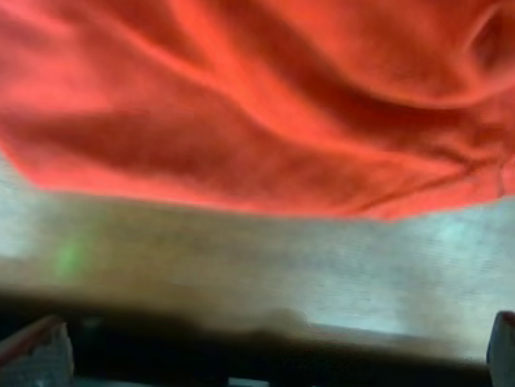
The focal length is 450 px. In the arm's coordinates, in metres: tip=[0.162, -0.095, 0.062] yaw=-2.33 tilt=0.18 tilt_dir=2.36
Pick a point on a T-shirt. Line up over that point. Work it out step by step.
T-shirt: pixel (280, 73)
Where the gripper would land: (282, 156)
Error right in the image ≈ -0.001 m
Error up in the image ≈ 0.029 m
Image right, in the arm's axes = (cos(yaw), sin(yaw)) = (cos(-2.33), sin(-2.33)) = (-0.688, -0.725)
Image up, in the arm's axes = (-sin(yaw), cos(yaw)) = (0.725, -0.688)
Move = error right × image right + error up × image up = -0.001 × (-0.688, -0.725) + 0.029 × (0.725, -0.688) = (0.022, -0.019) m
Target = tip + move = (0.162, -0.095) + (0.022, -0.019) = (0.184, -0.114) m
Distance to move = √(0.022² + (-0.019)²) = 0.029 m
Lined up before moving (within 0.02 m)? 0.029 ≥ 0.02, so no
